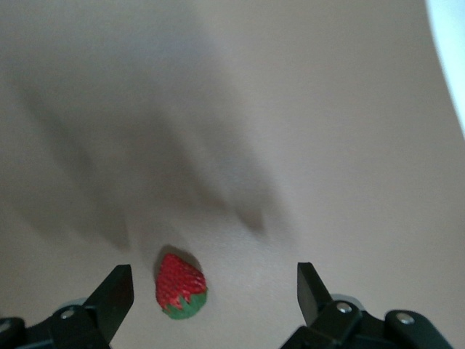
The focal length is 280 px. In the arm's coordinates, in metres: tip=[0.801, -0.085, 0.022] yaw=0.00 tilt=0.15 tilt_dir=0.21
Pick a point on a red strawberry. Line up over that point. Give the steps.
Red strawberry: at (182, 286)
Spot straight below the gripper: (212, 264)
Error right in the image ~ -0.019 m
Error up in the image ~ -0.004 m
Image right, in the arm's axes = (cos(yaw), sin(yaw)) = (cos(0.00), sin(0.00)) = (1.000, 0.000)
Image up, in the arm's axes = (-sin(yaw), cos(yaw)) = (0.000, 1.000)
Move = error right * image right + error up * image up = -0.019 * (1.000, 0.000) + (-0.004) * (0.000, 1.000) = (-0.019, -0.004) m
Target = tip + move = (0.801, -0.085) + (-0.019, -0.004) = (0.782, -0.089) m
Length of the move = sqrt((-0.019)**2 + (-0.004)**2) = 0.019 m
Lined up before moving (within 0.02 m)? 0.019 < 0.02, so yes
